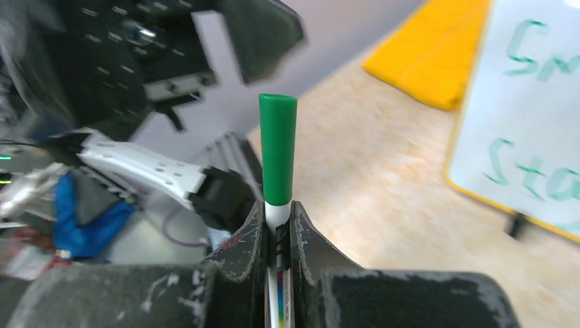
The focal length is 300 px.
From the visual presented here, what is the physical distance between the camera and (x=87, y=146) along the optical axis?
1.527 ft

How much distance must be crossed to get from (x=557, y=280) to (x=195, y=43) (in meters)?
0.432

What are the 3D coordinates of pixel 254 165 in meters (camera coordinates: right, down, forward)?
(-0.082, -0.002, 0.674)

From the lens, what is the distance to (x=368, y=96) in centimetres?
63.2

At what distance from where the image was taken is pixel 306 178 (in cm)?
57.7

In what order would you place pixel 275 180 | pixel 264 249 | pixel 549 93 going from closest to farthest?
pixel 264 249, pixel 275 180, pixel 549 93

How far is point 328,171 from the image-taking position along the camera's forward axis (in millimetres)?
562

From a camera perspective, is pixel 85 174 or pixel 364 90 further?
pixel 85 174

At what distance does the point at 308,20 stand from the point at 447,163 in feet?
1.550

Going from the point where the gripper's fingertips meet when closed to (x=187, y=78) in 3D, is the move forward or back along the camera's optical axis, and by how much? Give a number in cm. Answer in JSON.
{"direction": "forward", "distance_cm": 4.0}

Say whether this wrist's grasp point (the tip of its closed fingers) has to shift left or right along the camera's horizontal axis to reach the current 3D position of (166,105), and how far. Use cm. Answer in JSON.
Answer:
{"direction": "left", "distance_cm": 7.5}

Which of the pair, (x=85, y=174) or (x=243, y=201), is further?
(x=85, y=174)

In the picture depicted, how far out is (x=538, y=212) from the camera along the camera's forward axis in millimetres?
336

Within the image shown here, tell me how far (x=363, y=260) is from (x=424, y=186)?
148mm

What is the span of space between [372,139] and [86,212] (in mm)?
734

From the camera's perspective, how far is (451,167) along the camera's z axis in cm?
40.7

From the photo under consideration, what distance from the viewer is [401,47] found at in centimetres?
61.6

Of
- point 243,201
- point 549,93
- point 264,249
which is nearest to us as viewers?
point 264,249

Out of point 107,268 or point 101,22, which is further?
point 101,22

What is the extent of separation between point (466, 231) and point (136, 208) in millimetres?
738

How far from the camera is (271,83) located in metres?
0.747

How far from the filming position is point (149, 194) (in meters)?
0.788

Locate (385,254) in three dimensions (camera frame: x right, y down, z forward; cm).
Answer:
(13.7, 12.7, 42.3)

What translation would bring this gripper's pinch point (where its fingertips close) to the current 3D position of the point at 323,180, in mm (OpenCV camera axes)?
(67, 7, 404)

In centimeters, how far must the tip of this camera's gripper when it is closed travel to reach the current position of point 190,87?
10.2

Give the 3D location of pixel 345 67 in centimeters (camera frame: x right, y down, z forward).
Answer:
(13.6, -24.4, 73.1)

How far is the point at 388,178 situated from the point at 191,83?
385mm
